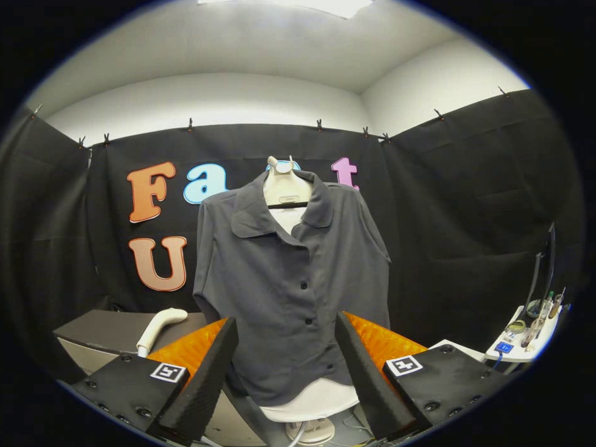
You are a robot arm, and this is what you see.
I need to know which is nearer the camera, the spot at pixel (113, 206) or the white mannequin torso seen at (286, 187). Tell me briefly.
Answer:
The white mannequin torso seen at (286, 187) is nearer.
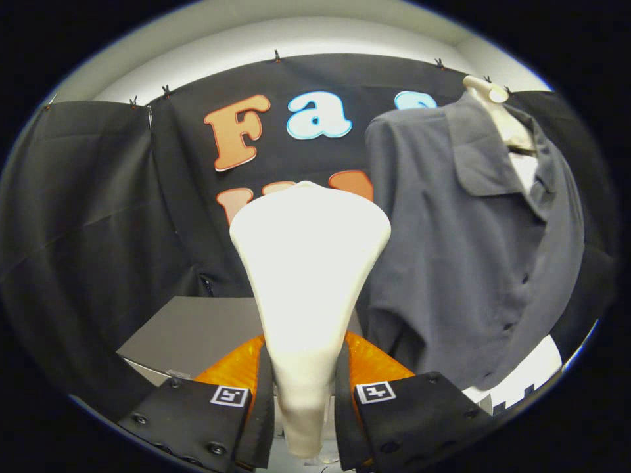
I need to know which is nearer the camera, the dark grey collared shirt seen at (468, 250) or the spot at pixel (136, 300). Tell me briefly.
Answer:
The dark grey collared shirt seen at (468, 250) is nearer.
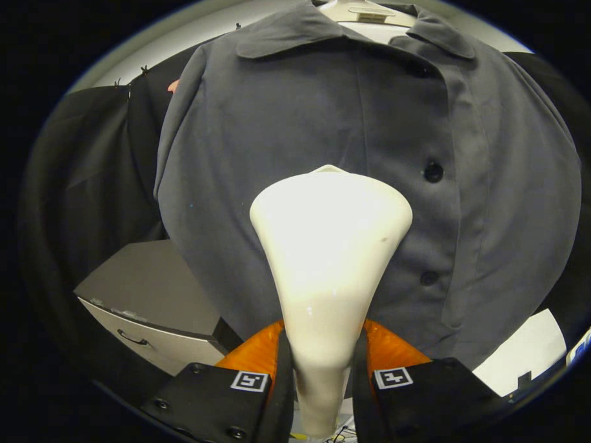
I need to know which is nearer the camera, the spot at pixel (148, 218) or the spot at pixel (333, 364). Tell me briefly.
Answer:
The spot at pixel (333, 364) is nearer.
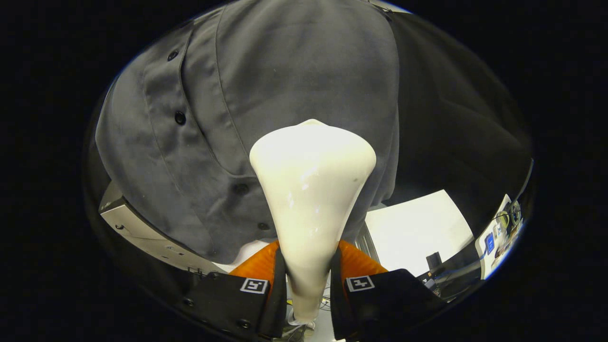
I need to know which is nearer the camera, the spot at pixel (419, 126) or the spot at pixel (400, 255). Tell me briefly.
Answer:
The spot at pixel (400, 255) is nearer.
